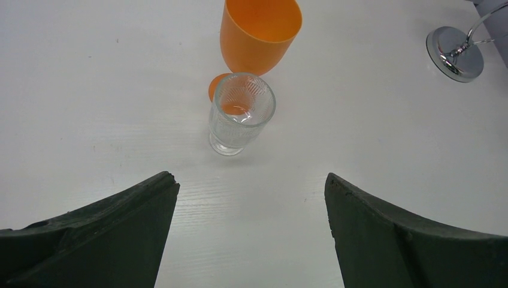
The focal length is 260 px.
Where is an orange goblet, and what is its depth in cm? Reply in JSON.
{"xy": [262, 22], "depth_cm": 30.4}
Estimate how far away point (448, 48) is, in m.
0.582
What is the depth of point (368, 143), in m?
0.448
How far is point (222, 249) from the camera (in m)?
0.325
